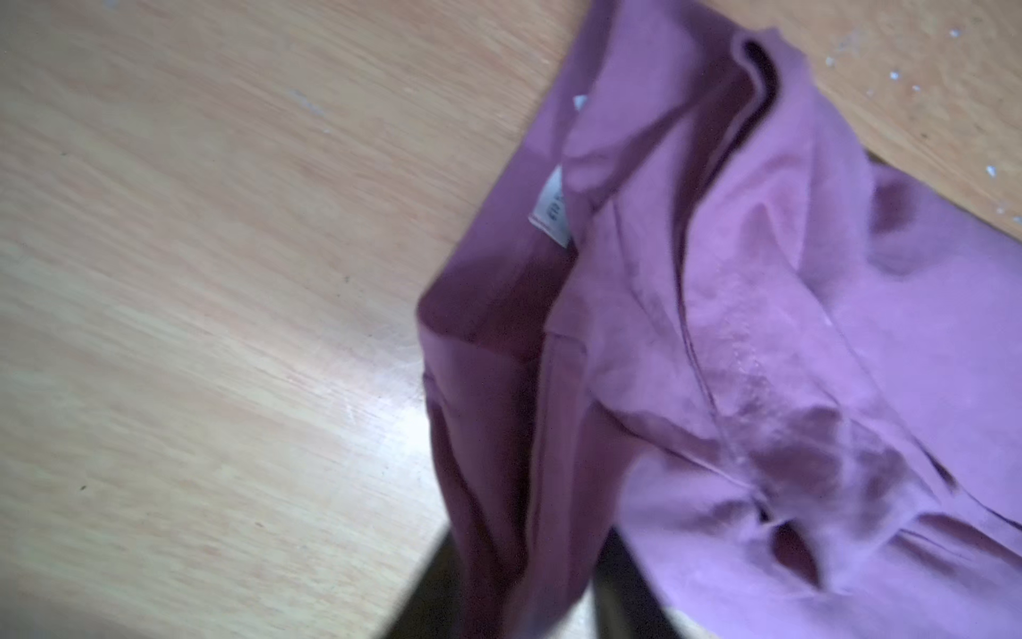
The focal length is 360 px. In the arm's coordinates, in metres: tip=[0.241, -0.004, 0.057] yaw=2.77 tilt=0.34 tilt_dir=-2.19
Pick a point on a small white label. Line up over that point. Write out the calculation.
Small white label: at (548, 218)
Spot straight below the gripper: (507, 433)
Gap right in the image ≈ 0.015 m
Gap up in the image ≈ 0.080 m
Image right, in the arm's axes = (cos(yaw), sin(yaw)) = (cos(2.77), sin(2.77)) = (-0.932, 0.363)
Image up, in the arm's axes = (-sin(yaw), cos(yaw)) = (-0.363, -0.932)
Move = gap right × image right + gap up × image up = 0.015 × (-0.932, 0.363) + 0.080 × (-0.363, -0.932) = (-0.043, -0.069) m
Target = tip + move = (0.241, -0.004) + (-0.043, -0.069) = (0.198, -0.073) m
Length of the move = √((-0.043)² + (-0.069)²) = 0.081 m
Lined up to begin with (within 0.02 m)? 0.081 ≥ 0.02, so no
